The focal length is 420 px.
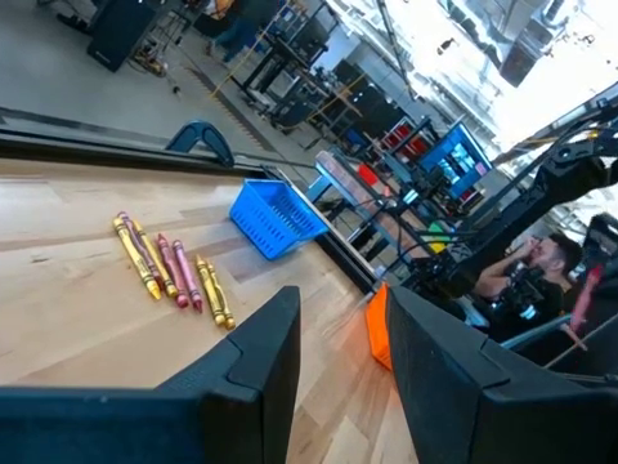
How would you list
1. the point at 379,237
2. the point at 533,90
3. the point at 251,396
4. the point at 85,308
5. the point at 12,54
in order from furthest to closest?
the point at 533,90
the point at 12,54
the point at 379,237
the point at 85,308
the point at 251,396

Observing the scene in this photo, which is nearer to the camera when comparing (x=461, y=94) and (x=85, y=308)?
(x=85, y=308)

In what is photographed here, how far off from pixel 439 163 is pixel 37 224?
9.253 feet

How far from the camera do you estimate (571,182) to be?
0.651 meters

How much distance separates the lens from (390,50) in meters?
4.245

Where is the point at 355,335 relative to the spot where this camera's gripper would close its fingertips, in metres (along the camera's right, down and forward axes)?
(0.057, 0.129, 0.488)

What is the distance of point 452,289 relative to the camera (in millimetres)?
709

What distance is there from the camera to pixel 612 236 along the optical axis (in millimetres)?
490

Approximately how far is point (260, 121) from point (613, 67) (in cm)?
334.4

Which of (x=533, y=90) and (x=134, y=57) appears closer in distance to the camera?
(x=134, y=57)

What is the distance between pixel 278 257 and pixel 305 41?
4.315 meters

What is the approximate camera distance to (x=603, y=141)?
0.629m

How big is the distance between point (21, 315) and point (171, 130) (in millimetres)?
3096

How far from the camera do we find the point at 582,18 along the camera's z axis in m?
3.167

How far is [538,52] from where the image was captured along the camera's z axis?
3.617 metres

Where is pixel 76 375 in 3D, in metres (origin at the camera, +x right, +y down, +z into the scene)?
(-0.141, 0.087, 0.251)

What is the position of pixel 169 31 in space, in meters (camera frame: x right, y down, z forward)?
(-1.451, -2.078, 4.323)

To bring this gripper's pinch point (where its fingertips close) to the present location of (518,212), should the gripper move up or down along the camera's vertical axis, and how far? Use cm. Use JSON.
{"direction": "up", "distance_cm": 5.3}

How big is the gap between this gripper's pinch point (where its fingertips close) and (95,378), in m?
0.220

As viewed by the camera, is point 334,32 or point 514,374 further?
point 334,32

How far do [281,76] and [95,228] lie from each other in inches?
179.54

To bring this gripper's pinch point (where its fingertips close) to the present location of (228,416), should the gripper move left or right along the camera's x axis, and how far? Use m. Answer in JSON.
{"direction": "left", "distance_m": 0.018}

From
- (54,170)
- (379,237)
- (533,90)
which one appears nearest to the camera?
(54,170)

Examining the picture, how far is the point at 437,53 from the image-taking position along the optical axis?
414.4cm

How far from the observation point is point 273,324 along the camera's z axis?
0.080m

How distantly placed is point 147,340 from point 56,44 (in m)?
3.153

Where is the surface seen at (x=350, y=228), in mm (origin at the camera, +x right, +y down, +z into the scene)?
(210, -16, 2098)
